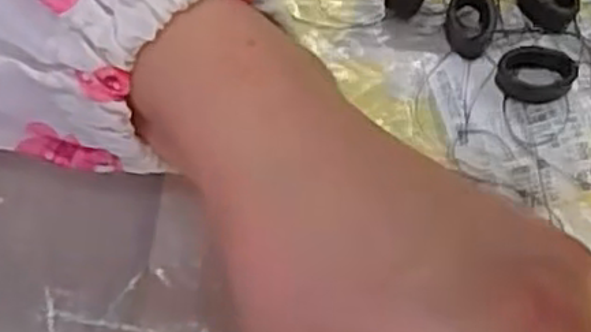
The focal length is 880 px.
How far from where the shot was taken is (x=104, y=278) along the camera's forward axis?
0.765 ft

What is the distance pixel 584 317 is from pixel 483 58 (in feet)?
0.35

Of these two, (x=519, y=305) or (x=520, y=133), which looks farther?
(x=520, y=133)

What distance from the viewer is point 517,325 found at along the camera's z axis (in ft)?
0.53

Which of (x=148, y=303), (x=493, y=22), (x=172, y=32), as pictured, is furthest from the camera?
(x=493, y=22)

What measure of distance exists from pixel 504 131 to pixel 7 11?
0.447 ft

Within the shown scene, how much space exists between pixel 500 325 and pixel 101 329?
11.0 centimetres

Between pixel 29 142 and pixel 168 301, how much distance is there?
54 mm

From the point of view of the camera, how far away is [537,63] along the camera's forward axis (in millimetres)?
253

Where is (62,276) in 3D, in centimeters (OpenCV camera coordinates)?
(-6.1, 2.9, 23.3)

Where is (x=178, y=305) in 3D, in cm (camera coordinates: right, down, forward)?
(-3.0, 3.6, 22.9)

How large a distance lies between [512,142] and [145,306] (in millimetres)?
111

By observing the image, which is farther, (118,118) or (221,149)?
(118,118)

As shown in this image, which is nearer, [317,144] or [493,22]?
[317,144]

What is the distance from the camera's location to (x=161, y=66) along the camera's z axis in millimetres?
189

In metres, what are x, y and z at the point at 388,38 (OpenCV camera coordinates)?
(0.028, -0.038, 0.260)

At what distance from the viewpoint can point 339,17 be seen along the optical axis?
0.858ft

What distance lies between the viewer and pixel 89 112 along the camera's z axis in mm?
200

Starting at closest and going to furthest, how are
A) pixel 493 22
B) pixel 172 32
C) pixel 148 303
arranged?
pixel 172 32 < pixel 148 303 < pixel 493 22

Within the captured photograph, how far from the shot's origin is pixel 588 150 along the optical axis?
247 mm

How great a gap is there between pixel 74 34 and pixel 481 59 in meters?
0.12

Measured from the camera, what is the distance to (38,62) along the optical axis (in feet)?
0.65

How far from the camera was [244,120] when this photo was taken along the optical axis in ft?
0.58
